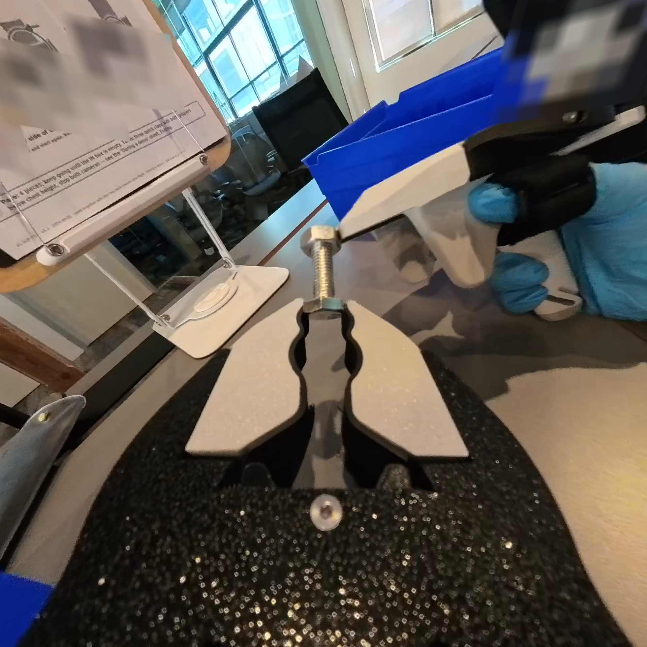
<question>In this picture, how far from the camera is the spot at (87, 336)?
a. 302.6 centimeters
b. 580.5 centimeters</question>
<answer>a.</answer>
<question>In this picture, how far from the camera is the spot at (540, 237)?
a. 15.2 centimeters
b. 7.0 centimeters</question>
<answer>a.</answer>
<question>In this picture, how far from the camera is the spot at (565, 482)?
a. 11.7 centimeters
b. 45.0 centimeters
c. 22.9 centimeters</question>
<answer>a.</answer>
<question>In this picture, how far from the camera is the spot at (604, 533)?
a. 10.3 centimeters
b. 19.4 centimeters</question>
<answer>a.</answer>
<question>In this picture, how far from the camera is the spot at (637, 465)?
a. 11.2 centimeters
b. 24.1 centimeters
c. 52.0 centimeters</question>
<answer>a.</answer>
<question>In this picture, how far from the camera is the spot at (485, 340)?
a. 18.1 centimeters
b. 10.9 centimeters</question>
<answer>a.</answer>
